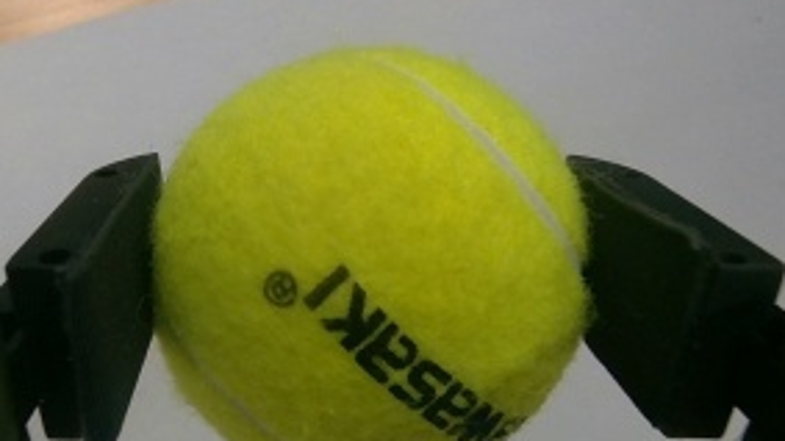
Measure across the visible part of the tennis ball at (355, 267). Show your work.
True size ≈ 6.5 cm
Edges: (156, 267), (578, 267)
Size in the image = 578 - 156 = 422 px
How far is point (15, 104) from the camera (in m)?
0.249
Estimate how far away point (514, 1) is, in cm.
33.6
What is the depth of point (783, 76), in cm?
33.4
